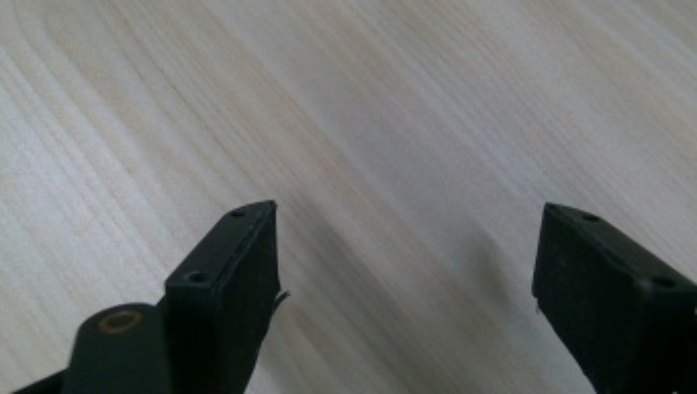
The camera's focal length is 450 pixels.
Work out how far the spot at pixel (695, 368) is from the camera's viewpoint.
6.2 cm.

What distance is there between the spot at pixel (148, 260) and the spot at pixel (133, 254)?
0.4 cm.

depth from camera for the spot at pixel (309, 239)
11.9 cm.

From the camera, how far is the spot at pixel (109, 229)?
12.0 cm.

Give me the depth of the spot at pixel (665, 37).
13.0 cm.

